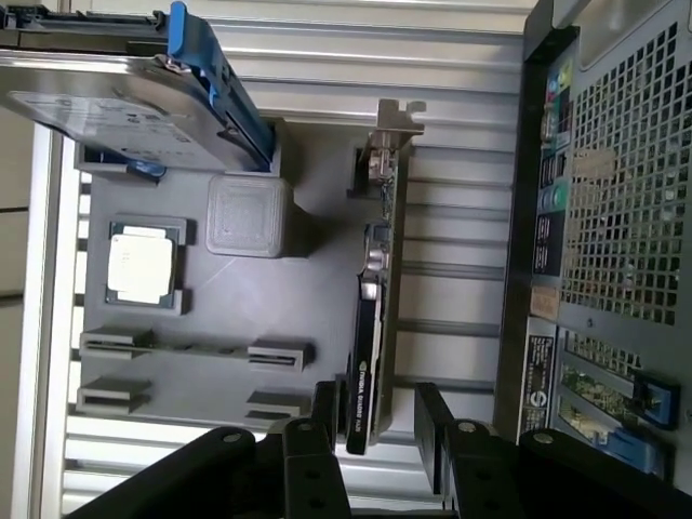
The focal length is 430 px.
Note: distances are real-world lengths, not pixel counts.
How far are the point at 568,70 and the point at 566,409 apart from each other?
0.195 metres

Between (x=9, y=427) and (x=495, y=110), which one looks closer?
(x=495, y=110)

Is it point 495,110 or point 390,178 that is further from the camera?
point 495,110

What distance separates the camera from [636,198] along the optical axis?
171 mm

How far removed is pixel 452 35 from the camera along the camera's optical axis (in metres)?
0.289

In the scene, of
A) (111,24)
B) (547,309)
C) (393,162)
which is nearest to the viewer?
(111,24)

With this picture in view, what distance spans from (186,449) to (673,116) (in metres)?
0.191

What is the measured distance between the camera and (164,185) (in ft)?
0.956

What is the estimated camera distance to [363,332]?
21.6 cm

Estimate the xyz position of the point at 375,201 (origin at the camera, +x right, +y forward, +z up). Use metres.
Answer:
(0.020, 0.287, 0.042)

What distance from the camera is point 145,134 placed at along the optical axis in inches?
8.40

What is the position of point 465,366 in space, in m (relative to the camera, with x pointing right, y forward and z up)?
(0.082, 0.293, -0.070)

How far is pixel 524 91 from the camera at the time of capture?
0.268 meters

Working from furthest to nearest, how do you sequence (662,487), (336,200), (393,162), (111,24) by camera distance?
(336,200), (393,162), (111,24), (662,487)

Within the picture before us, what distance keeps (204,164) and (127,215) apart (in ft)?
0.231

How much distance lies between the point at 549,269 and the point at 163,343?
0.833 ft

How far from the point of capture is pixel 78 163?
25.5 cm

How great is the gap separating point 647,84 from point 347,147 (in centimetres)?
16.7

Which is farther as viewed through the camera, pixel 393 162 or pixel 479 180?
pixel 479 180

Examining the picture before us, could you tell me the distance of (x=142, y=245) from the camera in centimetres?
27.9

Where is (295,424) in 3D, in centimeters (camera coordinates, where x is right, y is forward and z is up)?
(-1.4, 11.5, -4.3)

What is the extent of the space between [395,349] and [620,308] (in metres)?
0.146

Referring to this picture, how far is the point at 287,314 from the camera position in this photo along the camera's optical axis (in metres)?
0.291
